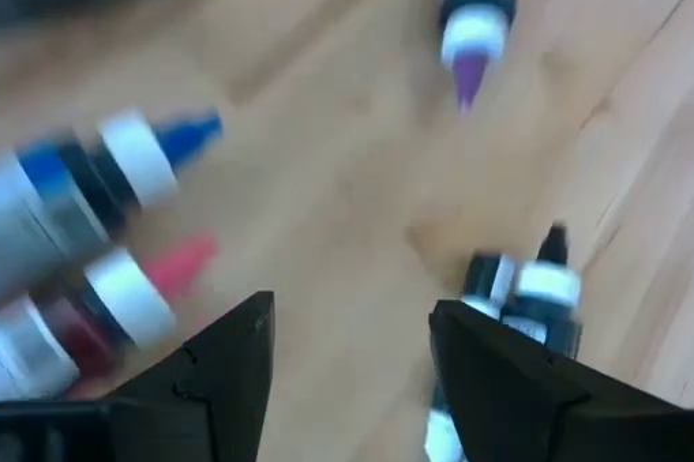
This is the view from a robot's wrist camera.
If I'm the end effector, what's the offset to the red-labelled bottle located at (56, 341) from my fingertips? Left: 8.1 centimetres, down: 1.3 centimetres and forward: 0.6 centimetres
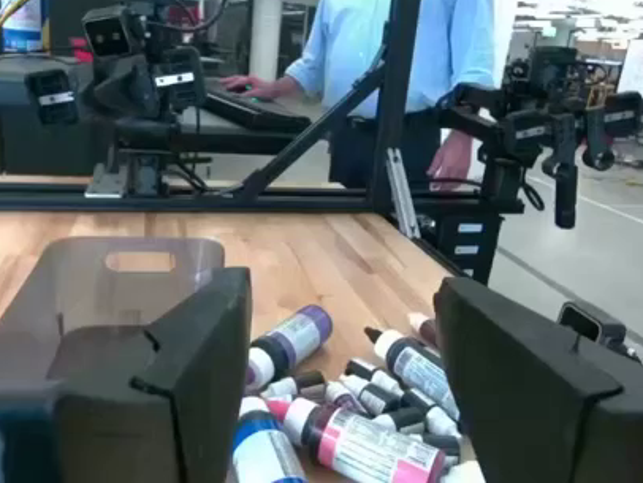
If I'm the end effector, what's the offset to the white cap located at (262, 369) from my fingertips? Left: 3.9 centimetres, down: 18.5 centimetres and forward: 21.0 centimetres
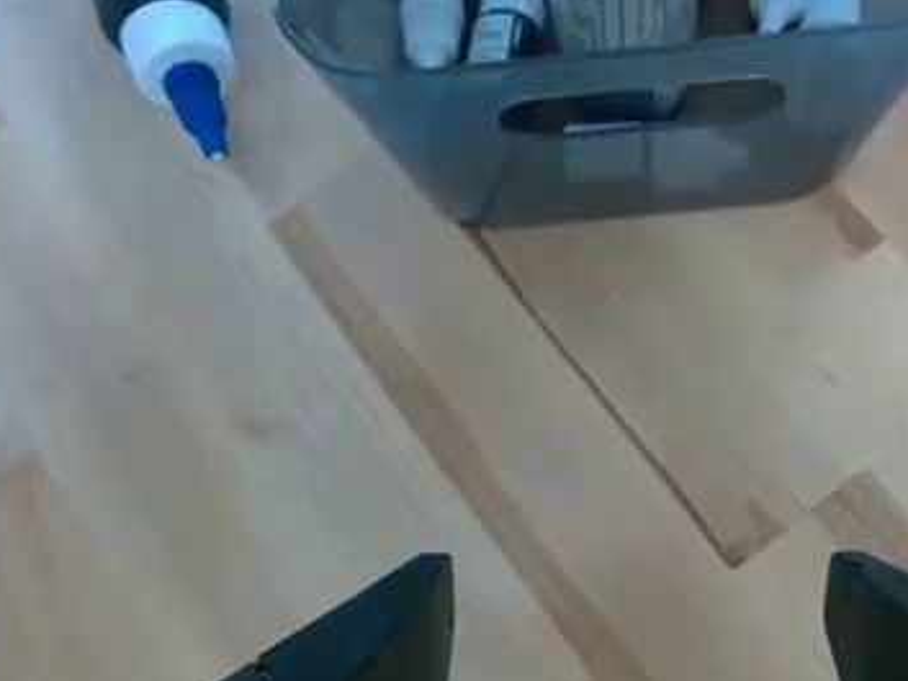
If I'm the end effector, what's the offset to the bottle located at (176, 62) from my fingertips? Left: 11.9 centimetres, up: 7.7 centimetres and forward: 14.9 centimetres
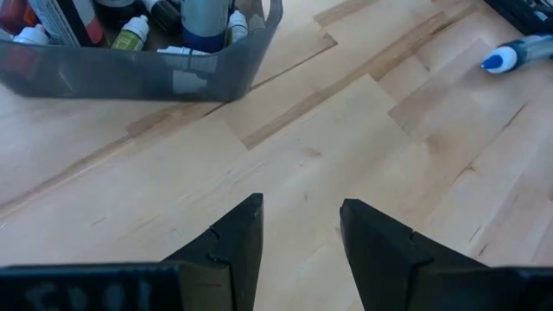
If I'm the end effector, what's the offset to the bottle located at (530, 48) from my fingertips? Right: 29.0 centimetres, up: 6.5 centimetres and forward: 26.0 centimetres
